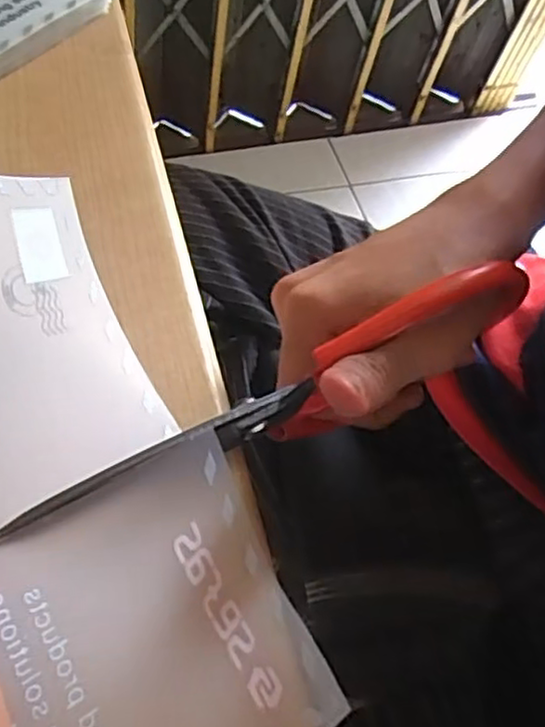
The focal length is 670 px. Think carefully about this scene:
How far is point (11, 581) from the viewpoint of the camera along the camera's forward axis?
0.659 ft

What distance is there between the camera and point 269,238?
1.681ft

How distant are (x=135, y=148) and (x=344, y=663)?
0.29m

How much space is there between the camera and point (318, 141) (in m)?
1.37

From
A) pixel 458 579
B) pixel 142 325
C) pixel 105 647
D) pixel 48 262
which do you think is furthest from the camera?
pixel 458 579

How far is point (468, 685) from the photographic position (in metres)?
0.40

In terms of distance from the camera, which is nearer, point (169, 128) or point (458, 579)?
point (458, 579)

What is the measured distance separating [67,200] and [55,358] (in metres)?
0.07

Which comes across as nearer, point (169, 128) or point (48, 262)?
point (48, 262)

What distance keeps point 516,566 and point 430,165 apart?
1.15 meters

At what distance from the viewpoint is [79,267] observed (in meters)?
0.26

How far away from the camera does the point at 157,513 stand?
0.742 feet

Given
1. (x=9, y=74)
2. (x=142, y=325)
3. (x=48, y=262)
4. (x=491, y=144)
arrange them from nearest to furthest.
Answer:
(x=48, y=262), (x=142, y=325), (x=9, y=74), (x=491, y=144)

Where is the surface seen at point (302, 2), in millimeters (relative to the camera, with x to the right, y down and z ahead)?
(56, -632, 1103)

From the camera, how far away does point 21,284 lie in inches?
9.15

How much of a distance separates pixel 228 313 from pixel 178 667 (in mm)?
310

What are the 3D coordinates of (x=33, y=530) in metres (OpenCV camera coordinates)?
(-0.074, 0.050, 0.208)

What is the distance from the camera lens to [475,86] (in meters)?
1.41

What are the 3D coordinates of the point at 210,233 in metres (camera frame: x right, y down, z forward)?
(-0.049, -0.103, 0.513)

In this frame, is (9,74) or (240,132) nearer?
(9,74)

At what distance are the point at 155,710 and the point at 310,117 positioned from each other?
1394mm

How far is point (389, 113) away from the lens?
1454 mm
